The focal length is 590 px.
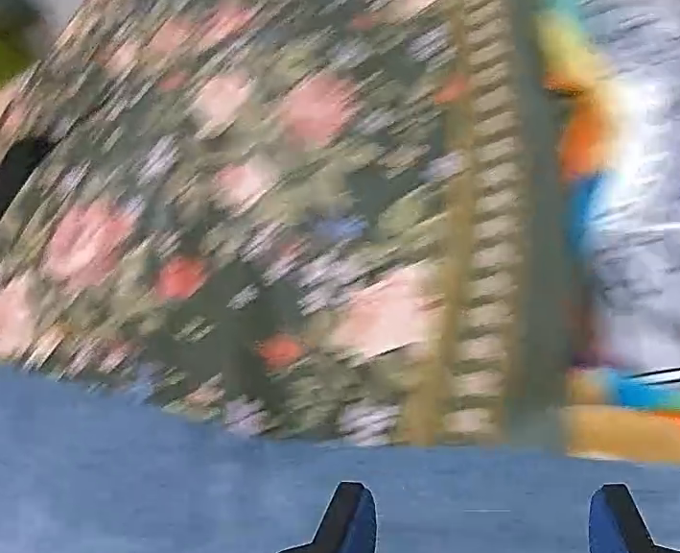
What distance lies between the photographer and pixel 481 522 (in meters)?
0.181

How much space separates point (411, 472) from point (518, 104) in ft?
0.777

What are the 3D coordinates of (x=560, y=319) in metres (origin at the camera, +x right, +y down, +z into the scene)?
(0.097, 0.018, 0.249)

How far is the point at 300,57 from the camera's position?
0.421m

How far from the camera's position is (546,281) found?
26.9 cm

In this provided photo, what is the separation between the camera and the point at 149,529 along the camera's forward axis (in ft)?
0.682

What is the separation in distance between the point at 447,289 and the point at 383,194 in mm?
90

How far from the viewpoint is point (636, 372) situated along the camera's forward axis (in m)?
0.237

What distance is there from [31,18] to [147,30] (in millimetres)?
1227

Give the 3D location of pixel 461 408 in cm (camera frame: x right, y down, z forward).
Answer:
(5.0, 5.5, 23.9)

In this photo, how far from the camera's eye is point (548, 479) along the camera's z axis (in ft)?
0.597

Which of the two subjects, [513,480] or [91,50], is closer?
[513,480]

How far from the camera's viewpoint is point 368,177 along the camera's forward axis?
366 millimetres

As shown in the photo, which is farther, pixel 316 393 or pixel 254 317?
pixel 254 317

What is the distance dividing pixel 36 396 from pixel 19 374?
0.93 inches

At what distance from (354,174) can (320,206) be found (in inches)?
1.17

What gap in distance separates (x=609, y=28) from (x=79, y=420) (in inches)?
15.26

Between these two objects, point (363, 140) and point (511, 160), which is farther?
point (363, 140)

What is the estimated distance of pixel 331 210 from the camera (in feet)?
1.182

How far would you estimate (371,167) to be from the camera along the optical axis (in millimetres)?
370

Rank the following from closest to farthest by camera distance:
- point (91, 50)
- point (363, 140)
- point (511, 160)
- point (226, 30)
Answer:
1. point (511, 160)
2. point (363, 140)
3. point (226, 30)
4. point (91, 50)

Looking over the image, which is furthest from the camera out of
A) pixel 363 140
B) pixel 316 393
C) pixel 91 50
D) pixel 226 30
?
pixel 91 50

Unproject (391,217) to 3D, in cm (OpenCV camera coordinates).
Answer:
(3.0, -3.4, 34.7)
